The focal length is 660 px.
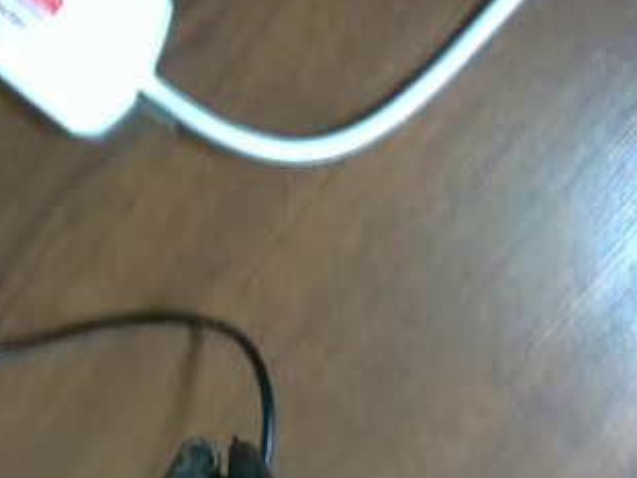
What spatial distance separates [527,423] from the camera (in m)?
0.286

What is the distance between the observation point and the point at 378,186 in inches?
10.94

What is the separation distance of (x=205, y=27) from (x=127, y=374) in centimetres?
15.1

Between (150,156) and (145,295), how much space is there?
5.9cm

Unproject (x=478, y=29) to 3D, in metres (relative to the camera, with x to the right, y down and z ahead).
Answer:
(0.062, -0.083, 0.272)

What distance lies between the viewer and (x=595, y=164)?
28.1cm

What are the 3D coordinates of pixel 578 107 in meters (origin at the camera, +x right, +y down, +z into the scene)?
(0.102, -0.053, 0.280)

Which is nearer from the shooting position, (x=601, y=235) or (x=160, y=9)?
(x=160, y=9)

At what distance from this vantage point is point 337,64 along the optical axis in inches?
10.80

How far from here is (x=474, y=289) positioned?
0.925ft

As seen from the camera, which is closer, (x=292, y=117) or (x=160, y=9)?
(x=160, y=9)

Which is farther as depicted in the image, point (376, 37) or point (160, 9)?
point (376, 37)

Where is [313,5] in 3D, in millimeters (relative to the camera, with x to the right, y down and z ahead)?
(-3, -96, 273)

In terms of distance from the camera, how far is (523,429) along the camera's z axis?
11.26 inches

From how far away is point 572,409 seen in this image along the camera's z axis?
286 millimetres

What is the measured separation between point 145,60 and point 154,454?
0.166 meters

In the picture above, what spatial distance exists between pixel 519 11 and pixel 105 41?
165mm

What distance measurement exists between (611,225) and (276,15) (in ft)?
0.523

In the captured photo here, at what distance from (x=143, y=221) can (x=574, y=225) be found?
6.92 inches

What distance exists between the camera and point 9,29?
0.241 meters

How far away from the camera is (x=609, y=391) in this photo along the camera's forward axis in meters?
0.286
